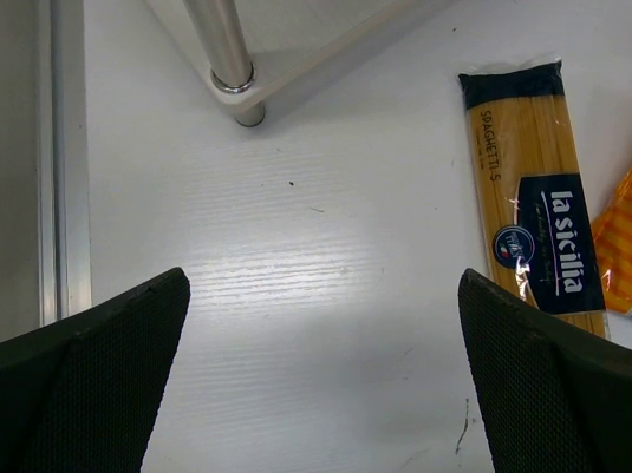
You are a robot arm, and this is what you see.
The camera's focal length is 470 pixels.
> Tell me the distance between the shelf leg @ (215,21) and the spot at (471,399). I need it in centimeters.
That's roughly 30.2 centimeters.
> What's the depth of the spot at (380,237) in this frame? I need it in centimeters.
The spot at (380,237) sits about 35.7 centimeters away.
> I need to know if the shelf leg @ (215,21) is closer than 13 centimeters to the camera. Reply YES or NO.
NO
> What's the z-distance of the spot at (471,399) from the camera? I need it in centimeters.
That's 33.8 centimeters.
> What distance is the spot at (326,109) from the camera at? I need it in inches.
The camera is 14.7 inches from the spot at (326,109).
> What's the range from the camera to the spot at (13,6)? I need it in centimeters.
38.2 centimeters or so.
